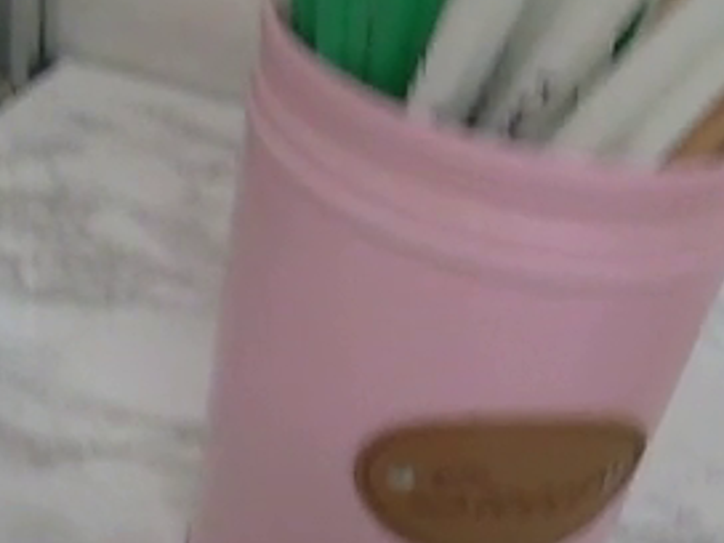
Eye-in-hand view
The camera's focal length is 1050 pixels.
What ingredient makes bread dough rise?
Usually yeast.
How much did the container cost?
Can't tell from the photo.
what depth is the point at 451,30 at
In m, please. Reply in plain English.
Around 0.153 metres.
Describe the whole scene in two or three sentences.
A pink container with a brown label on its front stands against a white and grey marbled surface. Several long, thin items in green, white and tan stick out of its open top. The picture is rather blurry and taken from close up.
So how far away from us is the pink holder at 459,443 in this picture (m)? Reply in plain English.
Around 0.192 metres.
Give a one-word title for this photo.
Container
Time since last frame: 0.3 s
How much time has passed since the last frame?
It has been 0.3 s since the last frame.
